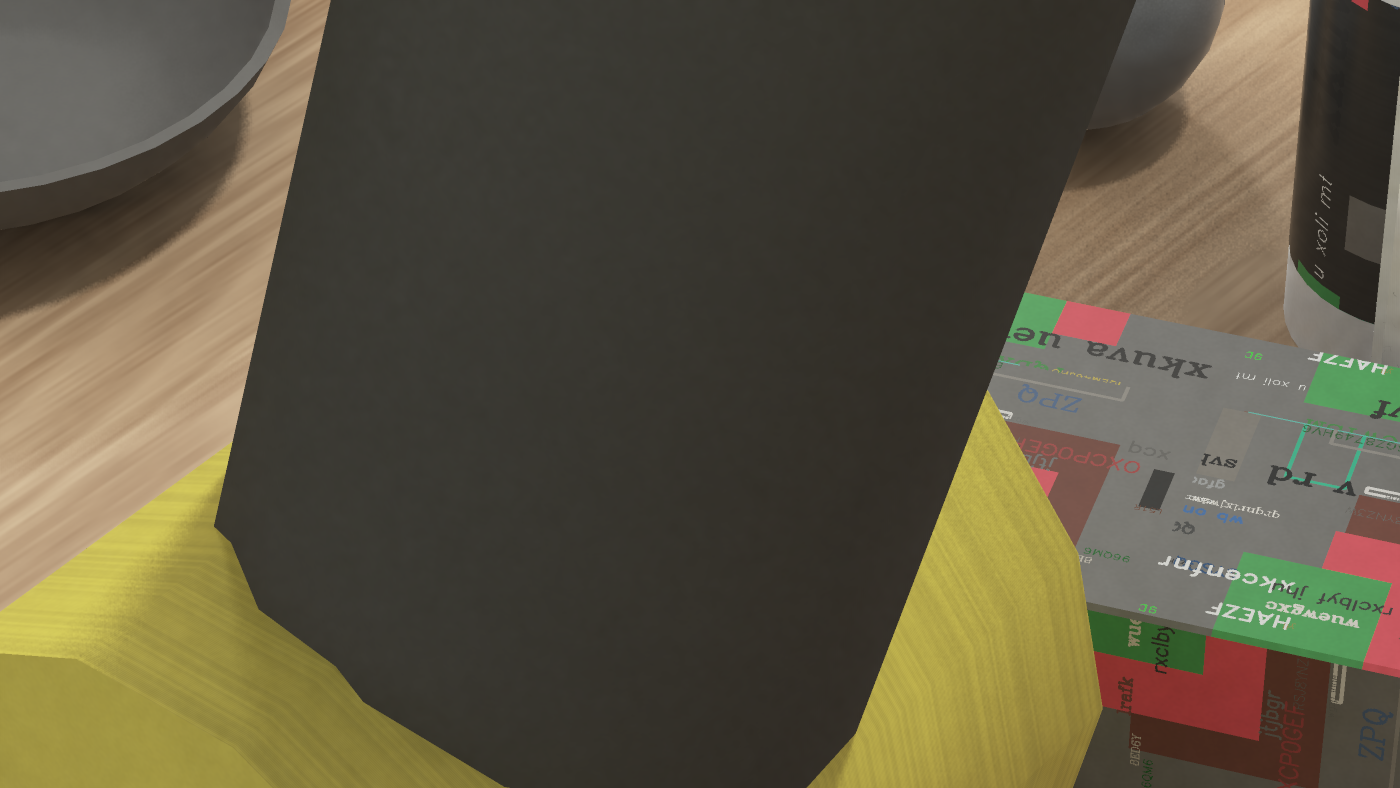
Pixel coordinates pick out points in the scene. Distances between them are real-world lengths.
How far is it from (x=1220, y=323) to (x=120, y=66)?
219 millimetres

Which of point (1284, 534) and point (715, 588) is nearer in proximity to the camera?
point (715, 588)

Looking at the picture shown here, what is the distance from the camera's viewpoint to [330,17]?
0.56m

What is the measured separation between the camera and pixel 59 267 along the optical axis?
94.0 cm

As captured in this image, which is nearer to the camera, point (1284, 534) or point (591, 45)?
point (591, 45)

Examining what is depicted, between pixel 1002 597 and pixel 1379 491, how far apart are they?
0.15 m

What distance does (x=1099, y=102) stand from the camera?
3.112ft

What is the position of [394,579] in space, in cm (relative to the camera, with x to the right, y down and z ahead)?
(-3.4, 2.1, 57.8)

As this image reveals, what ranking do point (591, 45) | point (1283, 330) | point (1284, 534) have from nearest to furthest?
point (591, 45) < point (1284, 534) < point (1283, 330)

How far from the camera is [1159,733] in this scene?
2.539ft

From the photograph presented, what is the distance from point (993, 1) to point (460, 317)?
7.3 centimetres

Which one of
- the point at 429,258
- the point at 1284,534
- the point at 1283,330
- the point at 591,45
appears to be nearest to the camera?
the point at 591,45

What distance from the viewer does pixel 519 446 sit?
21.87 inches

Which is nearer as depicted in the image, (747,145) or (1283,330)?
(747,145)

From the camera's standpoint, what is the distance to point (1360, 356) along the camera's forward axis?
908mm

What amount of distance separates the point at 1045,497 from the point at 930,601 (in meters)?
0.03

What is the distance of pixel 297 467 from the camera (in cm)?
58.4

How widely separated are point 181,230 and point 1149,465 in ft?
0.77

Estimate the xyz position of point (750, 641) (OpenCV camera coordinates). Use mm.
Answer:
(6, 28, 581)

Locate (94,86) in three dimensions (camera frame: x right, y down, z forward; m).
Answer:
(-0.115, -0.059, 0.979)

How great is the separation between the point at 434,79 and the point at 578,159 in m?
0.02

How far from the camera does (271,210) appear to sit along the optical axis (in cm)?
95.4

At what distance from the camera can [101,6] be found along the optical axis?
99.5 cm
